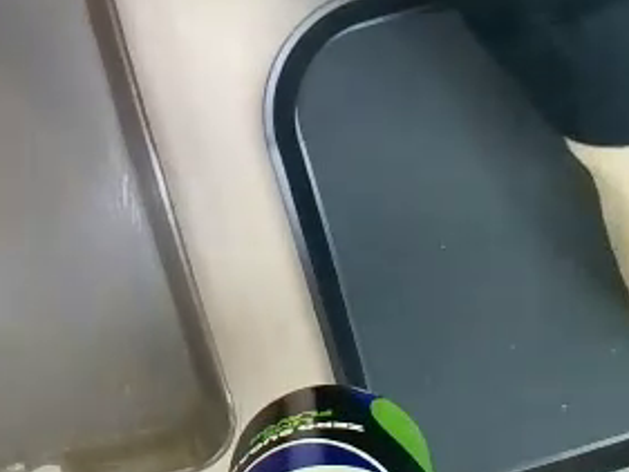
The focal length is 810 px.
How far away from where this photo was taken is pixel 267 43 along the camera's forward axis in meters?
0.375

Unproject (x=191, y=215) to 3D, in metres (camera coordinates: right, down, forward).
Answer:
(-0.059, -0.010, 0.387)

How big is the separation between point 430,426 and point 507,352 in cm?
5.5

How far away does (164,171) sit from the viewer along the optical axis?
0.383 metres

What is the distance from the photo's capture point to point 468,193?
0.386 meters

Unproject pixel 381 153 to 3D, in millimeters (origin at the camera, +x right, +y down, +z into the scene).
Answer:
(32, -40, 382)

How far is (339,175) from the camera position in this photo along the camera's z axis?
1.257ft

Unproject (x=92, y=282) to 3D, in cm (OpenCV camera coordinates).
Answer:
(-10.9, 2.1, 38.8)

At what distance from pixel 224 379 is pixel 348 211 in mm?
100

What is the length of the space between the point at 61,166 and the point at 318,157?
124 mm

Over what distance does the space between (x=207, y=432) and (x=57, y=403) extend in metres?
0.081

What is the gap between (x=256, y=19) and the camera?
0.373 m

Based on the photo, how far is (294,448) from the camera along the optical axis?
152 millimetres

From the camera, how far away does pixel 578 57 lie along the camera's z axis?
0.891 ft

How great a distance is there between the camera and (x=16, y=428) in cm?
39.8

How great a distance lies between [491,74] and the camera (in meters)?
0.377

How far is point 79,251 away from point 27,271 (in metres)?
0.029
